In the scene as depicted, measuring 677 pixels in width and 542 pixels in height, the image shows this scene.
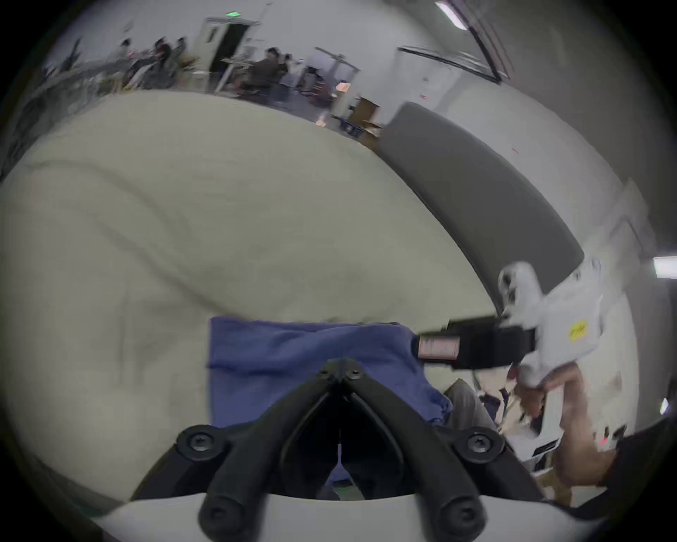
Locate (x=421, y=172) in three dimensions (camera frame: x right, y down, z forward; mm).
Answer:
(502, -606, 1061)

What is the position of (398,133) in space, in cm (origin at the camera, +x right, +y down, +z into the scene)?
(42.5, -99.0, 118.2)

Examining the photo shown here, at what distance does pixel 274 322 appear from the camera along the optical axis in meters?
0.214

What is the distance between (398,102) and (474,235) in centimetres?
812.8

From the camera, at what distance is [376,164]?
1.016 metres

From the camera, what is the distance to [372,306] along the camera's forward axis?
312 millimetres

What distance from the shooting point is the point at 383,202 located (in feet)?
2.115

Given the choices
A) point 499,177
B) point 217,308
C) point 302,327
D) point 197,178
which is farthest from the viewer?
point 499,177

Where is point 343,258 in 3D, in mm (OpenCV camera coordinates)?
(9, -24, 349)

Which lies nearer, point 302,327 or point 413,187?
point 302,327

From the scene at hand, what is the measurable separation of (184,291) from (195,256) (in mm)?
50

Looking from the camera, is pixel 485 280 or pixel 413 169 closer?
pixel 485 280

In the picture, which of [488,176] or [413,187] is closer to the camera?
[488,176]

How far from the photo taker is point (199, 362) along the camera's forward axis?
0.147 meters

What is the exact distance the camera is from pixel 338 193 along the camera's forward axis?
0.509m

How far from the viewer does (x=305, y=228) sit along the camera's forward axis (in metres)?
0.348

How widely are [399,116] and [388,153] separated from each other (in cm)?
38.5

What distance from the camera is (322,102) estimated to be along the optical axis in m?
5.340

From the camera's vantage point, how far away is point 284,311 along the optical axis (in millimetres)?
231

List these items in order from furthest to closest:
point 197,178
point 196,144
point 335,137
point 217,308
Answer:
point 335,137 → point 196,144 → point 197,178 → point 217,308

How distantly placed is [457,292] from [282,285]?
0.508 metres

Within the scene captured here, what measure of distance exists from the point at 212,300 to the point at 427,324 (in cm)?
36.0

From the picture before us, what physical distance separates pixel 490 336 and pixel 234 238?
0.331 meters
